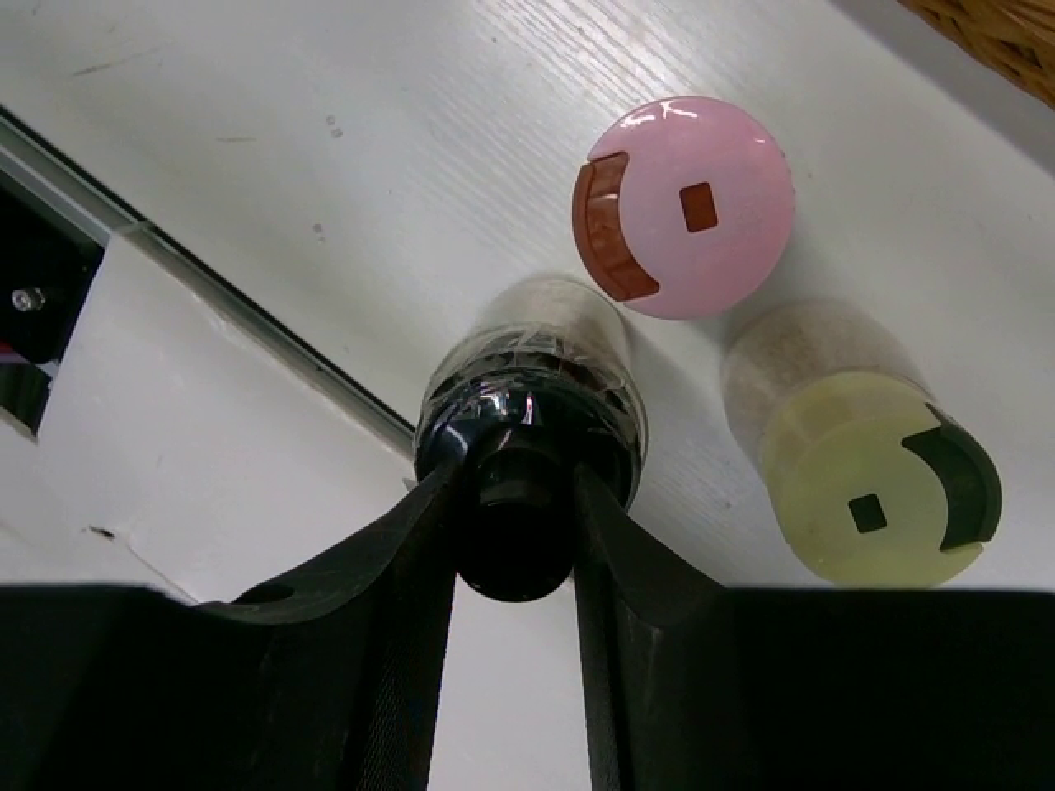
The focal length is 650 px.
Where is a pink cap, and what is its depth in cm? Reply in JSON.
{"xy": [683, 205], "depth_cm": 13.5}
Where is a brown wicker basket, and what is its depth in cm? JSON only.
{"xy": [1009, 33], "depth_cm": 19.1}
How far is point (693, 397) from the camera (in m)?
0.256
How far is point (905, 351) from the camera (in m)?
0.234
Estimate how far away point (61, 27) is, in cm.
26.2
